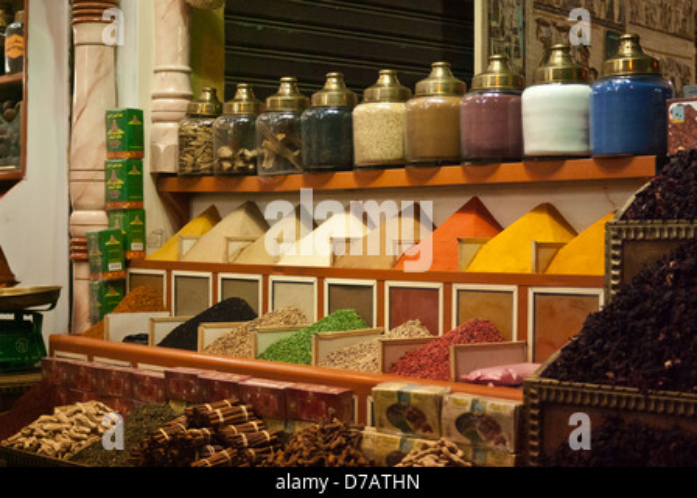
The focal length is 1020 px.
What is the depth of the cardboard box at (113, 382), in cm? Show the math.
Edges: (99, 384), (131, 384)
Real size ~ 9.1 cm
Size in pixels = 131 - 99 = 32 px
Distance from the camera = focal length * real size / size in pixels = 1020 * 9.1 / 32 = 290.1 cm
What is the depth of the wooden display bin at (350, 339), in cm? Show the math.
Edges: (311, 364), (382, 328)
Real size ~ 20.7 cm
Size in pixels = sqrt((382 - 311)**2 + (364 - 328)**2) = 80 px
Distance from the camera = focal length * real size / size in pixels = 1020 * 20.7 / 80 = 263.9 cm
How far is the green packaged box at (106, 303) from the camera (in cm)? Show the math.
Edges: (95, 280), (95, 323)
Real size ~ 15.4 cm
Size in pixels = 323 - 280 = 43 px
Distance from the camera = focal length * real size / size in pixels = 1020 * 15.4 / 43 = 365.3 cm
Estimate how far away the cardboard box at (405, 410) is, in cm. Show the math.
Edges: (371, 392), (449, 392)
Real size ~ 16.2 cm
Size in pixels = 449 - 371 = 78 px
Distance from the camera = focal length * real size / size in pixels = 1020 * 16.2 / 78 = 211.8 cm
